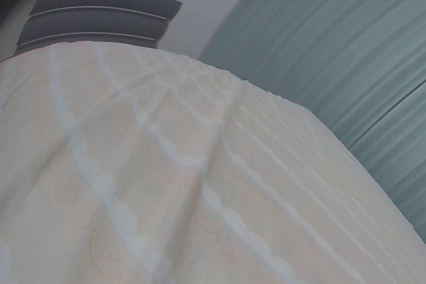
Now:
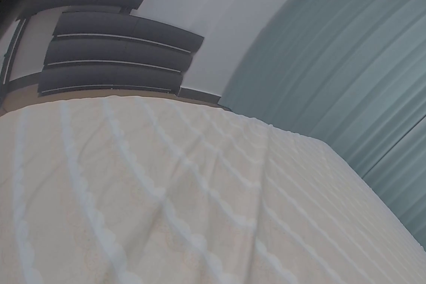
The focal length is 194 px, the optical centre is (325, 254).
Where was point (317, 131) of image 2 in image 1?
[300, 99]
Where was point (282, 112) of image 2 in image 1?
[262, 79]
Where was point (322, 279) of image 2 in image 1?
[308, 250]
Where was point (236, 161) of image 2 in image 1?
[194, 100]
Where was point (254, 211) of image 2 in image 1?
[207, 149]
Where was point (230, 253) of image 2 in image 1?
[155, 205]
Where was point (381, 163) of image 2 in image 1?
[368, 134]
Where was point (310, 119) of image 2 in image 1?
[293, 86]
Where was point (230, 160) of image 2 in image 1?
[186, 98]
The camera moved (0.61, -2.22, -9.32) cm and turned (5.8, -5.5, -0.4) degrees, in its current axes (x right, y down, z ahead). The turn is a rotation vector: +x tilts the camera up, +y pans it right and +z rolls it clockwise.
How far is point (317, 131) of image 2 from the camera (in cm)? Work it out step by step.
In image 1: (300, 99)
Lens distortion: too large to triangulate
Depth by eye ≈ 129.7 cm
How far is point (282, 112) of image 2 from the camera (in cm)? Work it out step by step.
In image 1: (262, 79)
Lens distortion: too large to triangulate
Depth by eye ≈ 132.6 cm
